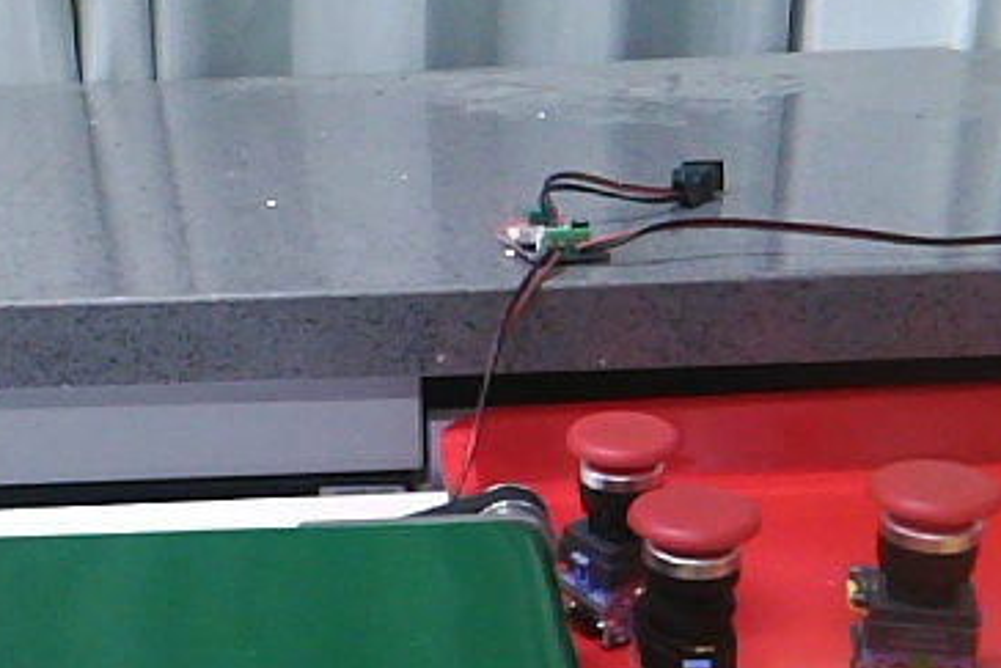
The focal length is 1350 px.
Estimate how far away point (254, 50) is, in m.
1.173
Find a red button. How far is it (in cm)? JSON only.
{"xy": [680, 518], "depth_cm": 40.0}
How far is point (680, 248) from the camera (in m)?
0.597
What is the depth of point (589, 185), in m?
0.647
